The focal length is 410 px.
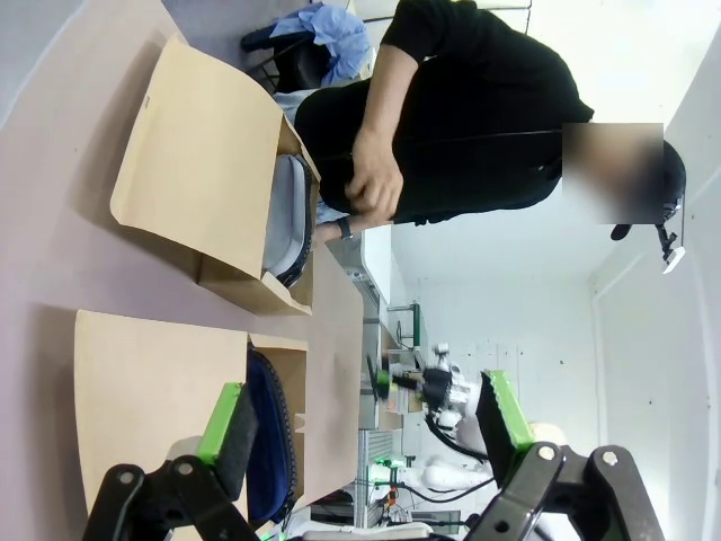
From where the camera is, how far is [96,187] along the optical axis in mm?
303

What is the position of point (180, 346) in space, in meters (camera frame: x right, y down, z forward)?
(-0.158, 0.062, 0.332)

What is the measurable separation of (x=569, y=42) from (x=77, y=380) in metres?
2.709

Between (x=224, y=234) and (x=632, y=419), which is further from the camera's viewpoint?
(x=632, y=419)

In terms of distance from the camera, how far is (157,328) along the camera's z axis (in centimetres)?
31.0

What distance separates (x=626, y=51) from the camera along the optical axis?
73.55 inches

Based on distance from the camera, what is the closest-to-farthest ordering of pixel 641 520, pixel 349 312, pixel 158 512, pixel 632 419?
pixel 641 520 < pixel 158 512 < pixel 349 312 < pixel 632 419

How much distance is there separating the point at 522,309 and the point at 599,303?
0.783 meters

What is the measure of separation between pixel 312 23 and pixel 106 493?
2271mm

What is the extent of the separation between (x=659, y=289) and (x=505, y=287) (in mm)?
1492

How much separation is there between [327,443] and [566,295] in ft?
10.797

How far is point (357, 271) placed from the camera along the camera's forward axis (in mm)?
1575

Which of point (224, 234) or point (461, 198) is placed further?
point (461, 198)

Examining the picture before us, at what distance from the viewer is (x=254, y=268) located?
1.427 ft

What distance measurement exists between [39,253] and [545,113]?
765 millimetres

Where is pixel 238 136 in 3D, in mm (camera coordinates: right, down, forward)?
(-139, -159, 434)

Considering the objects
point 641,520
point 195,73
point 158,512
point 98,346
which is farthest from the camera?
point 195,73

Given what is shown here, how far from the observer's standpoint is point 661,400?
2190 mm

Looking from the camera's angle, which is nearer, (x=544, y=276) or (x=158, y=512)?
(x=158, y=512)

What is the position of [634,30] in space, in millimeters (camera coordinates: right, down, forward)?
(1650, -1475, 1724)

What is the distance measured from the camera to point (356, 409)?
118.5 centimetres

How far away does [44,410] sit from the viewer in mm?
234

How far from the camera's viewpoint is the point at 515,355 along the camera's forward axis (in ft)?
11.095
